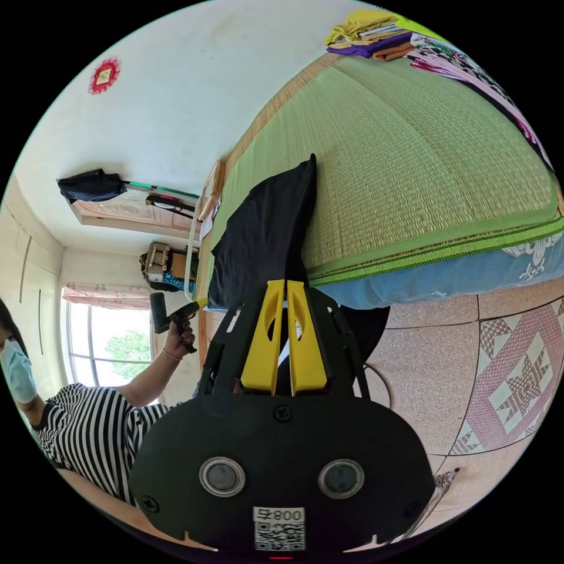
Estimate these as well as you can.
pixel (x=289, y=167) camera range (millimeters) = 385
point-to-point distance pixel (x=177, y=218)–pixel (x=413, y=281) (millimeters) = 2382
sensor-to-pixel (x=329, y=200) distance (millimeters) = 267
